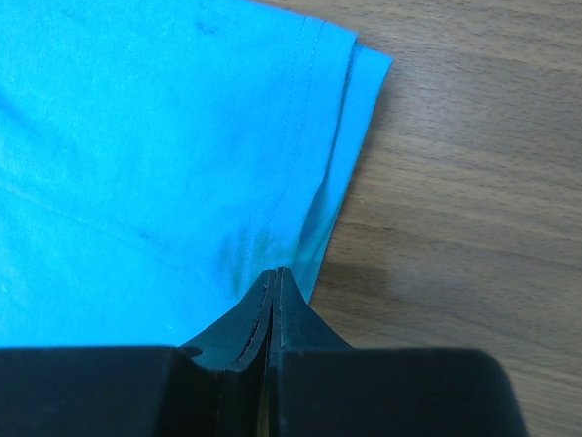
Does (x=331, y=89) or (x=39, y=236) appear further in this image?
(x=39, y=236)

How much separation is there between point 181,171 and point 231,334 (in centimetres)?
9.3

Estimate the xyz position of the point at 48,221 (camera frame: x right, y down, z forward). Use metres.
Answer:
(-0.110, 0.002, 0.176)

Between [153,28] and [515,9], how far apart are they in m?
0.129

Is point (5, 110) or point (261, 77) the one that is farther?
point (5, 110)

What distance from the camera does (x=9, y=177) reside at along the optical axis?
6.79 inches

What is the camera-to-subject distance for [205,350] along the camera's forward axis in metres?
0.074

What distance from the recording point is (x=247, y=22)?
0.142m

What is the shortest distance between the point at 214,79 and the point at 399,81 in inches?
2.71

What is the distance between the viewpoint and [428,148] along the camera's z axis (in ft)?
0.477

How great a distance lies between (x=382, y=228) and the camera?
155mm

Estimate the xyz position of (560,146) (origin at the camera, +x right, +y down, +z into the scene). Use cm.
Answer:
(9.6, -2.6, 13.8)

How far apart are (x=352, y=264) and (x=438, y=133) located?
6.0 centimetres

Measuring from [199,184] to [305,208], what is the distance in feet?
0.148

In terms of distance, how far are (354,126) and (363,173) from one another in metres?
0.019

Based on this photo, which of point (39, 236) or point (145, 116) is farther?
point (39, 236)

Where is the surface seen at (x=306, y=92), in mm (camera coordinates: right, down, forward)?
(6, -46, 142)

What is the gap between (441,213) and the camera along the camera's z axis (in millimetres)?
150

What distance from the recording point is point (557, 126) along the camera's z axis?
0.450 ft

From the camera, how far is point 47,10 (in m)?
0.155

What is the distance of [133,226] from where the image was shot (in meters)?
0.169
